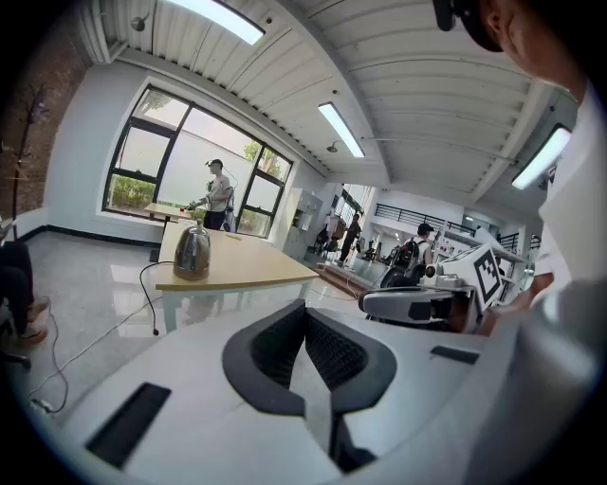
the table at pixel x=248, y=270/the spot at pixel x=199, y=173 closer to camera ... the table at pixel x=248, y=270
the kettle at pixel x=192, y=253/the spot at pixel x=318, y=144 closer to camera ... the kettle at pixel x=192, y=253
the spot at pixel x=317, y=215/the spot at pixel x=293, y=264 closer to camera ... the spot at pixel x=293, y=264
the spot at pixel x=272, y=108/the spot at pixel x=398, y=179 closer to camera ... the spot at pixel x=272, y=108
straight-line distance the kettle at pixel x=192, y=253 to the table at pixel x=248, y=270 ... 0.34 meters
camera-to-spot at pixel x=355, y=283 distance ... 3.10 meters
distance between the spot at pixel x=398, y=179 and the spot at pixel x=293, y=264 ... 3.38 meters
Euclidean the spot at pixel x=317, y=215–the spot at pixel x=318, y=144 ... 1.77 meters
